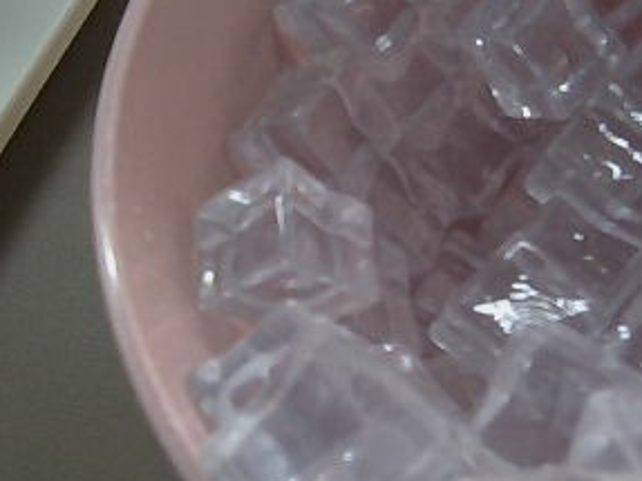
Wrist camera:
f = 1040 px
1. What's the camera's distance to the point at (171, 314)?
16.1 centimetres
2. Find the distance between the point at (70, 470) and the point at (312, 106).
10.3 centimetres
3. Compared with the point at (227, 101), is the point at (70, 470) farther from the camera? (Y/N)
Y
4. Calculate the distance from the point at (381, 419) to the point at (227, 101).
7.8 centimetres
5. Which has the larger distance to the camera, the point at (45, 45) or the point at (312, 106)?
The point at (45, 45)
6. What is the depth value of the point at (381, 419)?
14.8 centimetres
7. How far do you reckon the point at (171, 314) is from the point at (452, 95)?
9.5 centimetres
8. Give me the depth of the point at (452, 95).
22.8 centimetres
